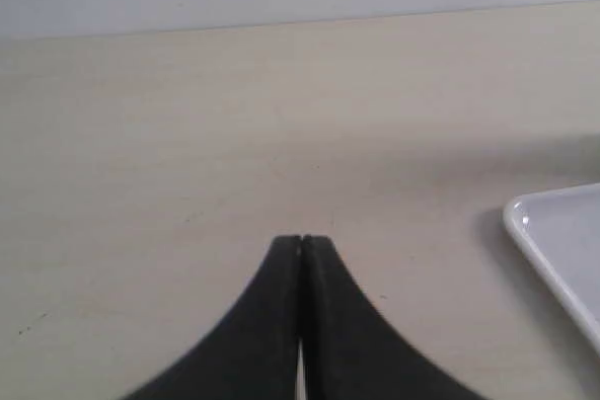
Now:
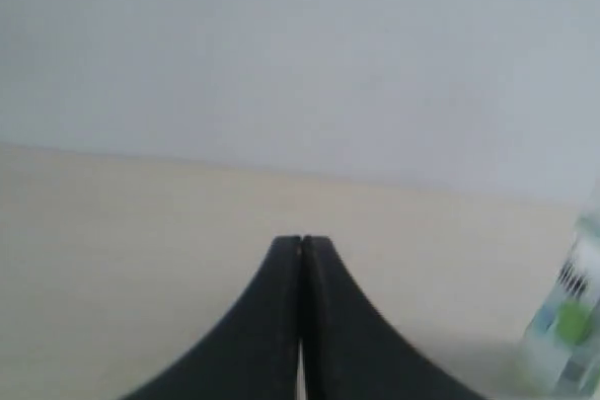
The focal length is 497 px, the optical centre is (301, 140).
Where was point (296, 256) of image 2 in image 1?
on the gripper
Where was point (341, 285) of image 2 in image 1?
on the gripper
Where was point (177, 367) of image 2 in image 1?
on the gripper
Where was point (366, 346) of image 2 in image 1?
on the gripper
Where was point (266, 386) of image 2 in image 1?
on the gripper
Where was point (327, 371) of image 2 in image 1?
on the gripper
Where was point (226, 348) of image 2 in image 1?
on the gripper
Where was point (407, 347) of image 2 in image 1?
on the gripper
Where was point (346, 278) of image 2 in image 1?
on the gripper
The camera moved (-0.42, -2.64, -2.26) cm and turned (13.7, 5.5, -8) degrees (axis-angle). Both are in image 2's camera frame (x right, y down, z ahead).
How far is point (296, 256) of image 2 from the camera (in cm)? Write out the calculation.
In image 1: it moves with the camera, so can't triangulate
Depth by eye ≈ 10.3 cm
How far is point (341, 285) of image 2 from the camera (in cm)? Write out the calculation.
In image 1: it moves with the camera, so can't triangulate
Depth by eye ≈ 9.2 cm
